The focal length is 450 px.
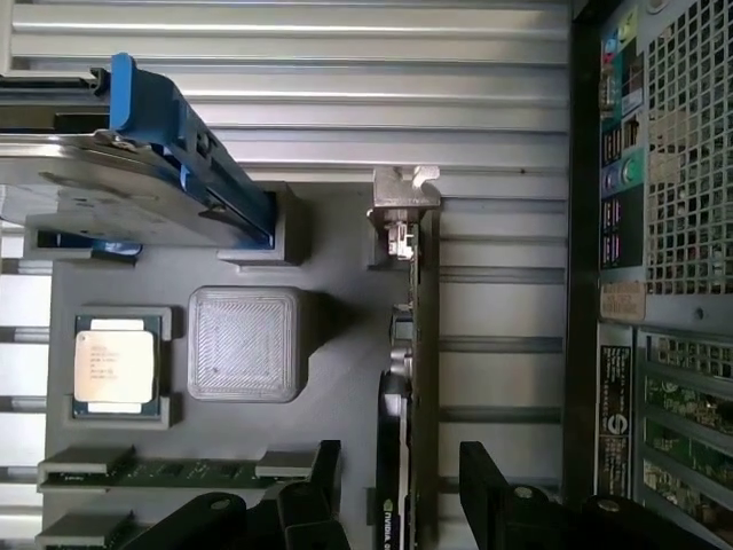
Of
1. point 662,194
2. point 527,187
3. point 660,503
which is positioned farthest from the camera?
point 527,187

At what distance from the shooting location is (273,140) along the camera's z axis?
25.9 centimetres

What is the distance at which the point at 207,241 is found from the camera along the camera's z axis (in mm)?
223

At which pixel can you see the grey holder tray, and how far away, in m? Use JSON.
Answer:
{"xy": [333, 345], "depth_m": 0.247}

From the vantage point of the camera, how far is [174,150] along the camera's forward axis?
105mm

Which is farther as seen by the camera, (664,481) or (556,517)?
(664,481)

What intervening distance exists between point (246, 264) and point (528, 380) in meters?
0.17

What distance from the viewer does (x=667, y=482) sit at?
8.00 inches

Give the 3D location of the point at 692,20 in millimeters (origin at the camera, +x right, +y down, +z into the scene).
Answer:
(125, -100, 171)

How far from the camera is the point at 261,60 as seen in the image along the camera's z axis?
26.1 centimetres

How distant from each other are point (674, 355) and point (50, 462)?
0.30 meters

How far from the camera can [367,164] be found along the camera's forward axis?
0.26 m

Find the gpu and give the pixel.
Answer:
[424, 379]

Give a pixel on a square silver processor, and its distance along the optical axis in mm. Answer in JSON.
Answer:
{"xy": [116, 362], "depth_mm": 231}

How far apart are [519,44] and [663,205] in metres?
0.13

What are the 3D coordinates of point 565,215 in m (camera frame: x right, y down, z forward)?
(0.112, -0.036, 0.252)

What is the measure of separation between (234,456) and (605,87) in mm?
275

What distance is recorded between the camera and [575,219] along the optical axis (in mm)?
241

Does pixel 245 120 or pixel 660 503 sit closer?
pixel 660 503

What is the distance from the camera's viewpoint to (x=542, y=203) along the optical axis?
0.25 meters
